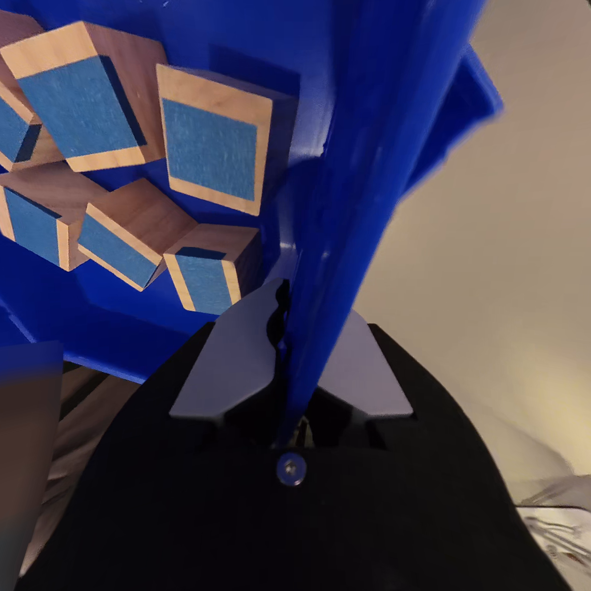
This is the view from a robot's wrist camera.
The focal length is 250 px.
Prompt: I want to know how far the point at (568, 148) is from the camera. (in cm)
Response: 21 cm.

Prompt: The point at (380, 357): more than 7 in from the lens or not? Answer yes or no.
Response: No.

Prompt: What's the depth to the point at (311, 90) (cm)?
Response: 10 cm.

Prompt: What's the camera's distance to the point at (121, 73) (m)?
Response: 0.09 m.

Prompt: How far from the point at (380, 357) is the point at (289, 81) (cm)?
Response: 11 cm.

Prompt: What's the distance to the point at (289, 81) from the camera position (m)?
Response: 0.10 m.

